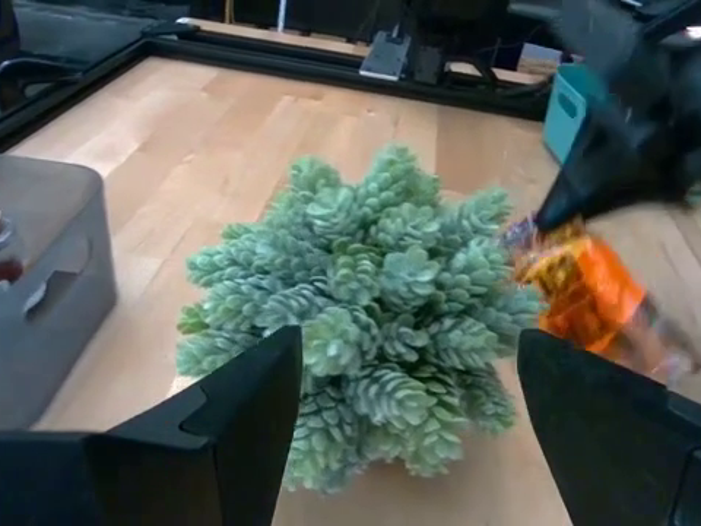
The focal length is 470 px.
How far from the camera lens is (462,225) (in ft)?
0.581

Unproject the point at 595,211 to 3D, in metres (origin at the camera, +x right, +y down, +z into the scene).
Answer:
(0.141, -0.030, 0.269)

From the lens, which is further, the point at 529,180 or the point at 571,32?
the point at 529,180

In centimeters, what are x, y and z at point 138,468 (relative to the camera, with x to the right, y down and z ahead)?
(-2.0, 1.9, 4.3)

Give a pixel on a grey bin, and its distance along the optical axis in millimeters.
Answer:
[24,314], 220 millimeters

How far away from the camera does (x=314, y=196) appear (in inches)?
7.60

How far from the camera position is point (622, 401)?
6.9 cm

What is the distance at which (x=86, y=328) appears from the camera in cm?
27.6

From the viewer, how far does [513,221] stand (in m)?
0.422

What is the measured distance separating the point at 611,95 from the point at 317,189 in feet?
0.421

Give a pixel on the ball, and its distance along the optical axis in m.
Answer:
(367,329), 0.152 m

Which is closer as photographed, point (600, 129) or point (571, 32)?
point (571, 32)

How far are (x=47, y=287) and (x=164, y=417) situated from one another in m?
0.208

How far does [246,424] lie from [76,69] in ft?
1.863

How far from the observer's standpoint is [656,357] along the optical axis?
0.723 ft

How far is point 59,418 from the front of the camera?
0.246 meters

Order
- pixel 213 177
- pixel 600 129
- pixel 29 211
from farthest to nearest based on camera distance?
pixel 213 177 → pixel 29 211 → pixel 600 129

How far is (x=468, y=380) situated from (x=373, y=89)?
0.501 metres

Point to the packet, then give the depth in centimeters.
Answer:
(586,285), 24.3 centimeters

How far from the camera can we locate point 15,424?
9.07 inches
